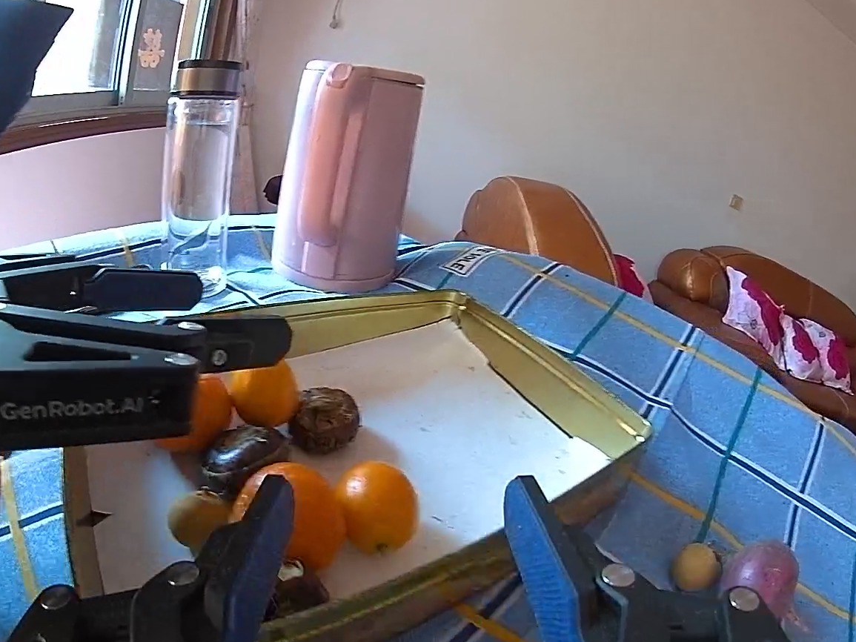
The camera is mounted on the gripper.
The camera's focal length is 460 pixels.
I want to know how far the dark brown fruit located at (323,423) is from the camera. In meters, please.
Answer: 0.23 meters
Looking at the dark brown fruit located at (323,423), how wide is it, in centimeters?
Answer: 4 centimeters
